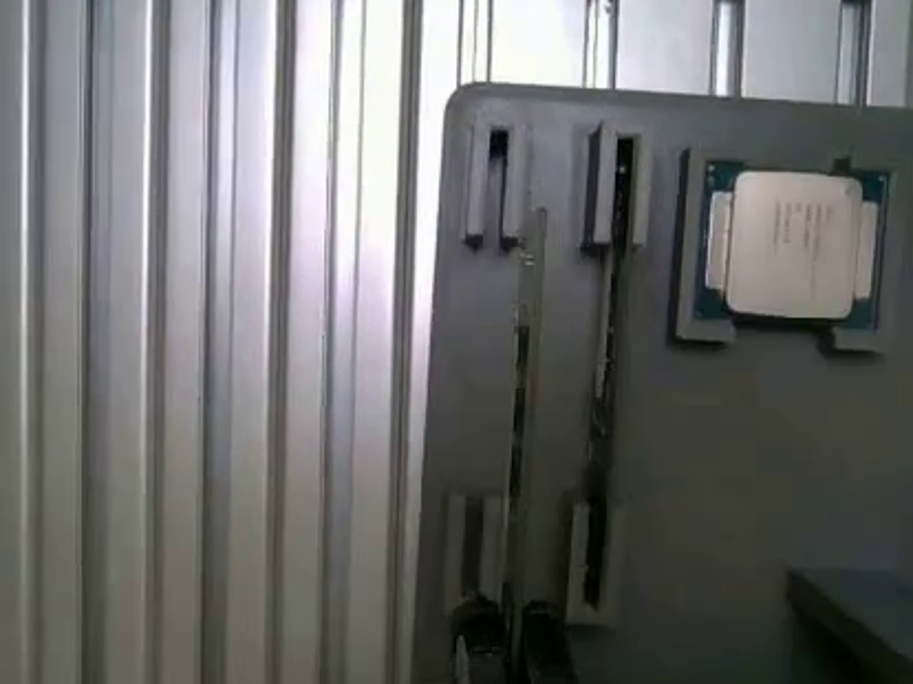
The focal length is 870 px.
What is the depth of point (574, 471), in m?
0.265
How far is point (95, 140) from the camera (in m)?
0.277
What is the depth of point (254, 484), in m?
0.278
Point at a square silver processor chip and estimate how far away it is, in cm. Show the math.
Position in the image: (788, 228)
Endpoints: (708, 241), (871, 249)
Span in the image = √((871 - 708)² + (249 - 241)²) = 163 px
Actual span ≈ 4.8 cm
Distance from the camera = focal length × actual span / span in the image = 870 × 4.8 / 163 = 25.6 cm
